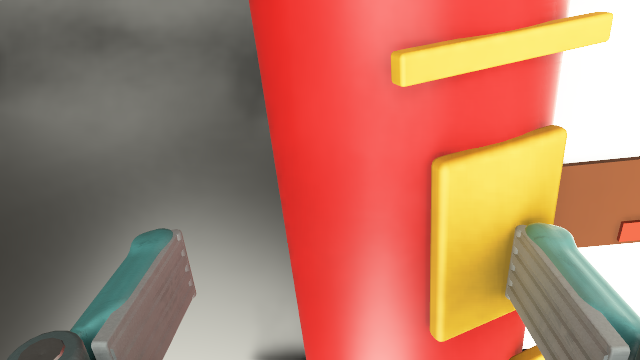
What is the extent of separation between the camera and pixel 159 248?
12.3cm

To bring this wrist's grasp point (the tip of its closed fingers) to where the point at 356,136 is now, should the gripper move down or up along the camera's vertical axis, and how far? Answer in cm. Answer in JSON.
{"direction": "up", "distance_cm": 3.4}

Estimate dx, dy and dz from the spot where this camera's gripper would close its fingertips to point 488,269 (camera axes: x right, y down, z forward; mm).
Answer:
(39, 2, -9)

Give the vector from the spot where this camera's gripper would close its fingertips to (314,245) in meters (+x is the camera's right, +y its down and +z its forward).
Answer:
(-0.010, -0.003, 0.006)

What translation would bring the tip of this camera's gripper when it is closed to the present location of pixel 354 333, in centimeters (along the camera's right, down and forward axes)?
(0.3, 2.7, 1.2)

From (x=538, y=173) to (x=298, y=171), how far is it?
65 mm

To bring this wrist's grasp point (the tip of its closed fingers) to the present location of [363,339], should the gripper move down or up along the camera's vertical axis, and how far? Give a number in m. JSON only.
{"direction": "down", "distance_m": 0.028}

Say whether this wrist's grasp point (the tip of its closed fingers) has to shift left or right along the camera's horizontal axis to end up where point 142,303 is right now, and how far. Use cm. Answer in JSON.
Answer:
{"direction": "left", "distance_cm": 5.1}

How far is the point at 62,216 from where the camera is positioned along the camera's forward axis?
0.240m

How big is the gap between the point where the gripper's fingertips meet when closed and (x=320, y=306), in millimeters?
28

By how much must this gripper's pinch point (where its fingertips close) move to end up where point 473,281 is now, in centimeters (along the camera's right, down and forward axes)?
(3.4, 0.5, -0.9)

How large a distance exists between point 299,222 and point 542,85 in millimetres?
79

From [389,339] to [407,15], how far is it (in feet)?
0.315

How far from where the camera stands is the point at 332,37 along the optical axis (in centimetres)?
10.4

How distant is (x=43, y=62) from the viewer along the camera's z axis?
202mm

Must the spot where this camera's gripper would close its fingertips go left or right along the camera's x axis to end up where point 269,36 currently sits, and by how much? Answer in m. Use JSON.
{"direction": "left", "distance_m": 0.022}

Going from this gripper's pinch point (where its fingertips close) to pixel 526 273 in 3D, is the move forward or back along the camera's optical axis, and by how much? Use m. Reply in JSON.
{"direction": "back", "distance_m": 0.017}

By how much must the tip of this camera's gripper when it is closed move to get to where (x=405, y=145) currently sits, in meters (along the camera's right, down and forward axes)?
(0.013, -0.032, -0.024)

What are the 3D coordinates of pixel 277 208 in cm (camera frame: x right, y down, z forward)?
(-2.3, 1.5, 24.0)

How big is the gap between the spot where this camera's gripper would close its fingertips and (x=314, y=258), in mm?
14
